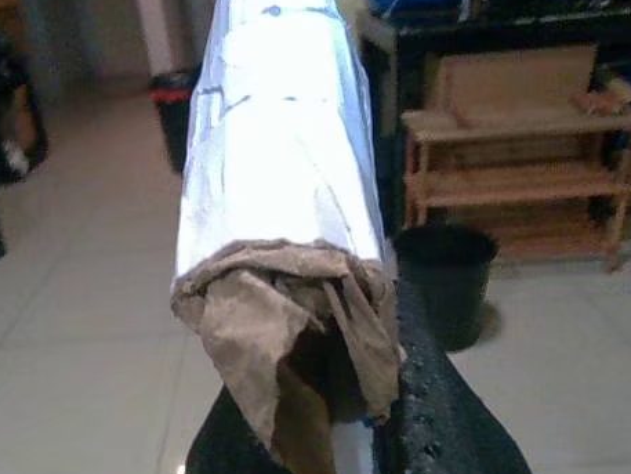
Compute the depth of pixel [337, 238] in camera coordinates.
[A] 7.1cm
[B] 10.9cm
[A]

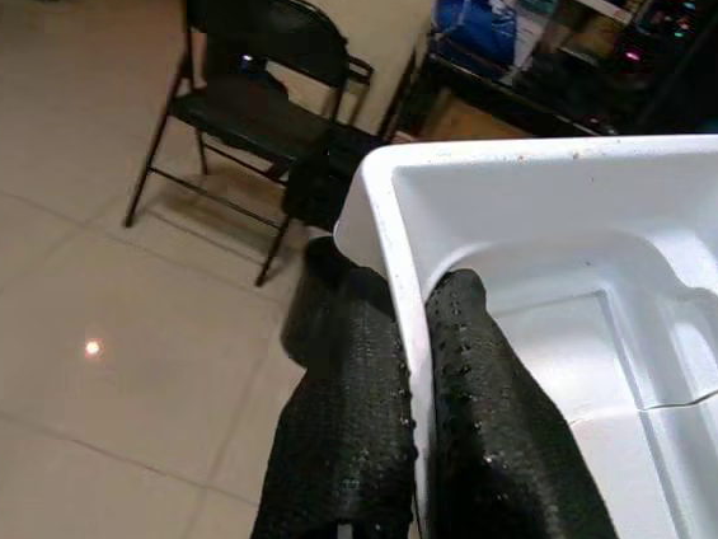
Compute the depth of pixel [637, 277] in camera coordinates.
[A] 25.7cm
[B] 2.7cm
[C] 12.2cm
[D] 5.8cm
[C]

